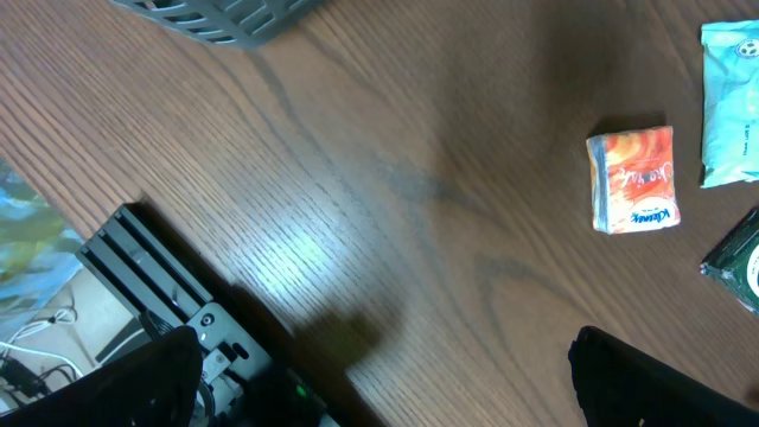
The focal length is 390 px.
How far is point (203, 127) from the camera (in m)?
0.316
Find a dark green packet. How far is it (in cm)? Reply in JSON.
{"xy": [731, 261], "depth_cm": 28.7}
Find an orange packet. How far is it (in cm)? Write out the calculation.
Location: (631, 154)
Edge pixels: (628, 131), (637, 230)
Apparent size = √((637 - 628)² + (230 - 131)²) = 99 px
True size ≈ 7.1 cm
Distance = focal length × true size / apparent size = 390 × 7.1 / 99 = 28.0 cm
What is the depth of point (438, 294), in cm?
31.7
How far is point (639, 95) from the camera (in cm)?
29.7
